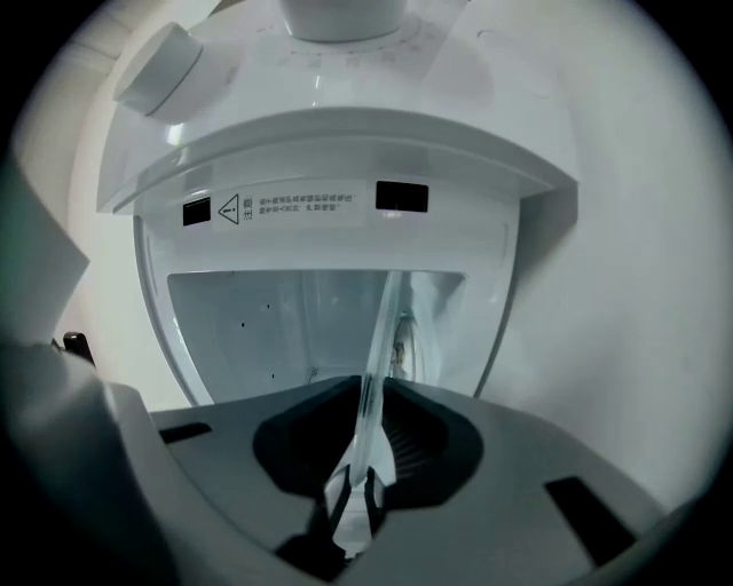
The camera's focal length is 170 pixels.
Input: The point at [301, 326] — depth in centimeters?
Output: 32.3 centimeters
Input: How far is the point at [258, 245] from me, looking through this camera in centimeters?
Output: 6.6 centimeters
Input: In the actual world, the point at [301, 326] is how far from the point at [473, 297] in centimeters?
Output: 30.9 centimeters
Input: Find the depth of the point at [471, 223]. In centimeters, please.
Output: 7.1 centimeters
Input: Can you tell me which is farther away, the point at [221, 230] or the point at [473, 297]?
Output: the point at [473, 297]
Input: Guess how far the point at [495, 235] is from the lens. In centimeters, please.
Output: 7.4 centimeters
